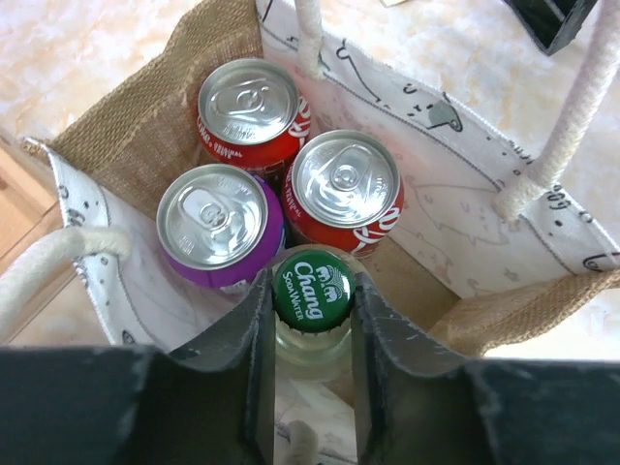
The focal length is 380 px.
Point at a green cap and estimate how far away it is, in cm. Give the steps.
Position in the image: (313, 281)
Edges: (313, 249), (313, 332)
Size in pixels = 332 − 249 = 83 px
Real size ≈ 2.6 cm
Distance from the camera = focal length × real size ÷ size in pixels = 380 × 2.6 ÷ 83 = 11.9 cm
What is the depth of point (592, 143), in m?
0.325
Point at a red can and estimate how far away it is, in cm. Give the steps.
Position in the image: (343, 194)
Edges: (287, 177), (402, 205)
Size in pixels = √((402 − 287)² + (205 − 177)²) = 118 px
Real size ≈ 6.0 cm
Distance from the camera = focal length × real size ÷ size in pixels = 380 × 6.0 ÷ 118 = 19.3 cm
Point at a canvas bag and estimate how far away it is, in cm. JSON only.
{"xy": [134, 140], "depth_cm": 19.1}
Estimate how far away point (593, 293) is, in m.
0.134
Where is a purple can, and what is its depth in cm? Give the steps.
Position in the image: (220, 218)
Edges: (177, 271), (259, 179)
Size in pixels = √((259 − 177)² + (271 − 179)²) = 123 px
Real size ≈ 6.0 cm
Distance from the camera = focal length × real size ÷ size in pixels = 380 × 6.0 ÷ 123 = 18.5 cm
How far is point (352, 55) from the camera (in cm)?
16.6
